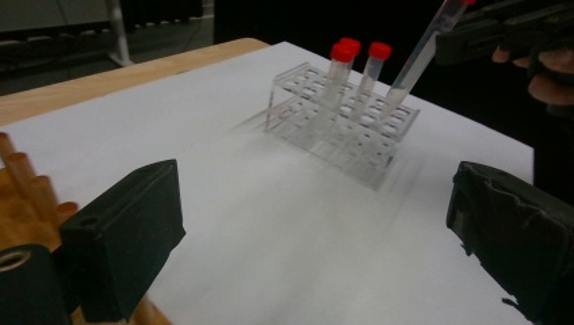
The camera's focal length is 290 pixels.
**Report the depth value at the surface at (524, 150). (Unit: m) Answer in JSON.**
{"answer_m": 0.449}

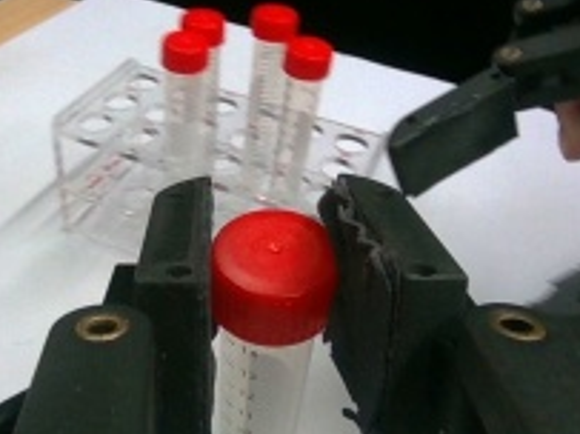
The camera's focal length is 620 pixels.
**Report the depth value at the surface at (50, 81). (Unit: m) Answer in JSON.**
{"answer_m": 0.455}

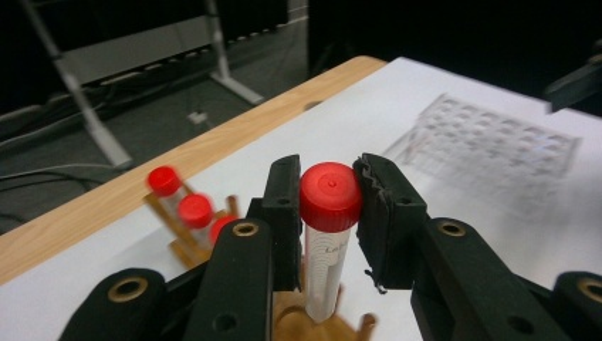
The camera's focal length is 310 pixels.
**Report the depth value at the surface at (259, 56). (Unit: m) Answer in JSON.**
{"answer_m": 2.175}

